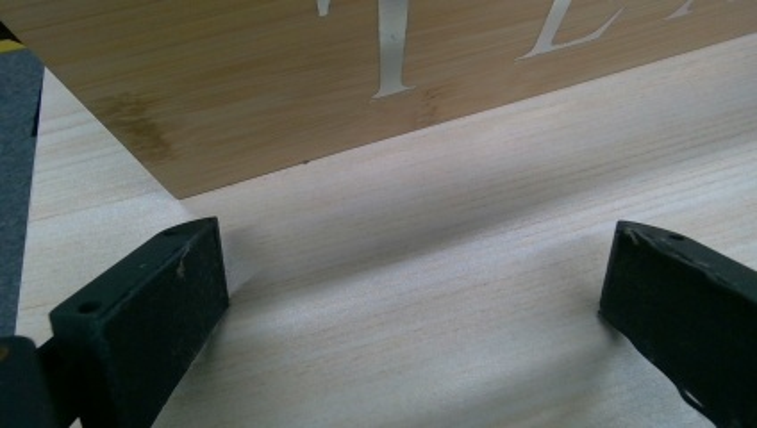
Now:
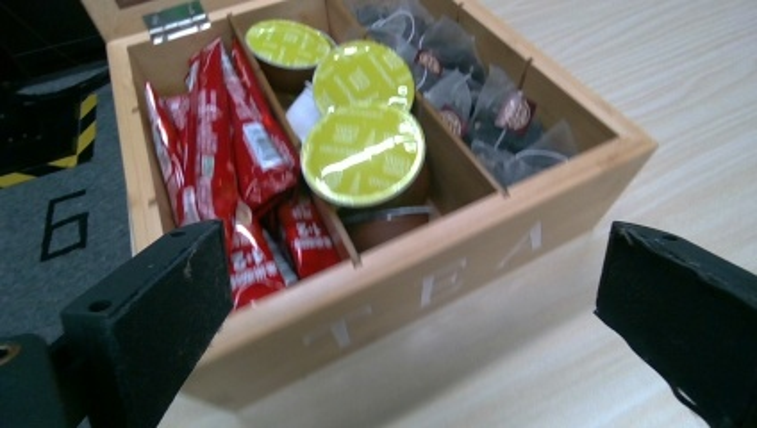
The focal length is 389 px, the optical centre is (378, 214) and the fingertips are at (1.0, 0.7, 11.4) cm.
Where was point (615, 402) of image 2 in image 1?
out of view
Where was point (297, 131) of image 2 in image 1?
out of view
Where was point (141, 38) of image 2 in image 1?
out of view
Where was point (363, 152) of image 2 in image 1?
out of view
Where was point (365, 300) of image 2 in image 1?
out of view
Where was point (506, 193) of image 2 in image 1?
out of view
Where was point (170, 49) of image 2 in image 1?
out of view
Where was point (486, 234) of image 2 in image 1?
out of view
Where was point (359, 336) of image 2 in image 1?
[418, 82]
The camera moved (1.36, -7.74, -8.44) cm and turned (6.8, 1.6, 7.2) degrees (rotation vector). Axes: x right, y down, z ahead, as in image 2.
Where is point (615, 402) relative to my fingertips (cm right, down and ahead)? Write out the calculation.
Match in image 1: out of view, so can't triangulate
Depth: about 18.4 cm
Right of the camera = (x - centre x) * depth / focal length = (615 - 378) * 18.4 / 389 = 11.2 cm
Down from the camera = (y - centre y) * depth / focal length = (402 - 214) * 18.4 / 389 = 8.9 cm
From the fingertips = (right, down, depth) - fingertips = (11.2, 8.9, 18.4) - (1.0, 0.7, 11.4) = (10.2, 8.2, 7.0) cm
If I closed now, would that point be between the fingertips? no
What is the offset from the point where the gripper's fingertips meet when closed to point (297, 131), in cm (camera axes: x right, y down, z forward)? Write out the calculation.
Match in image 1: out of view, so can't triangulate
Depth: about 23.3 cm
Right of the camera = (x - centre x) * depth / focal length = (297 - 378) * 23.3 / 389 = -4.9 cm
Down from the camera = (y - centre y) * depth / focal length = (131 - 214) * 23.3 / 389 = -5.0 cm
From the fingertips = (right, down, depth) - fingertips = (-4.9, -5.0, 23.3) - (1.0, 0.7, 11.4) = (-5.9, -5.7, 11.9) cm
If I closed now, would that point be between the fingertips? no
